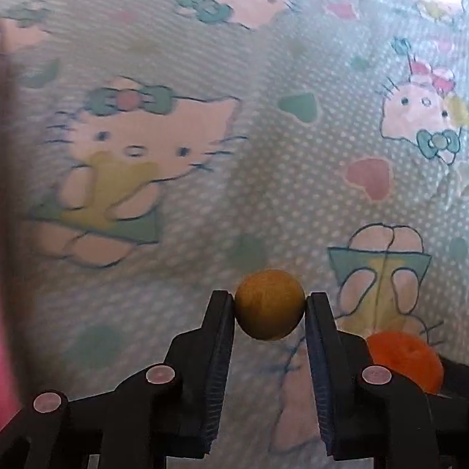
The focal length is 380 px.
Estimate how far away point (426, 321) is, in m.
0.188
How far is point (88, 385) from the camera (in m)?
0.128
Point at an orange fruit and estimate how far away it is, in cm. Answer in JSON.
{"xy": [397, 351], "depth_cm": 15.3}
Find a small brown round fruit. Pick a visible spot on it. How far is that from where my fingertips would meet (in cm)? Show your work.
Where the fingertips would meet: pixel (272, 304), depth ~ 13.1 cm
Small brown round fruit: pixel (268, 301), depth ~ 11.6 cm
Forward = object depth - fingertip depth = 11.6 - 13.1 = -1.5 cm
Right of the fingertips ~ -0.1 cm
Down from the fingertips ~ -0.5 cm
Total distance = sqrt(forward**2 + right**2 + down**2) = sqrt((-1.5)**2 + (-0.1)**2 + (-0.5)**2) = 1.6 cm
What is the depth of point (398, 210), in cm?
21.5
